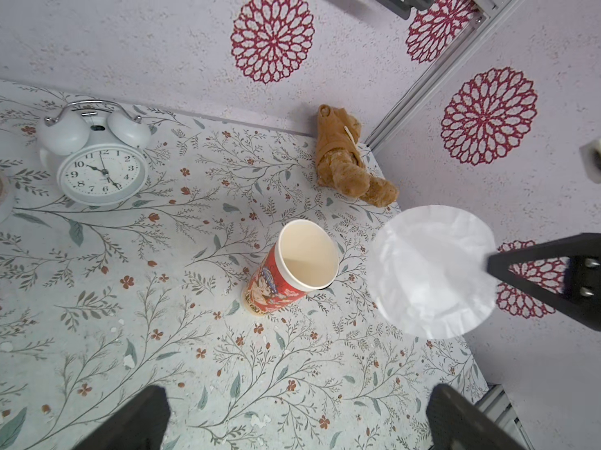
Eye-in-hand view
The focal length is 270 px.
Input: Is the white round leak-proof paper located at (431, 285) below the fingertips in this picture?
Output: No.
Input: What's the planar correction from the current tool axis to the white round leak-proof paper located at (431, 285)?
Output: Go 11.1 cm right and 5.0 cm down.
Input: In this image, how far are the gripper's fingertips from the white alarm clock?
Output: roughly 36.4 cm
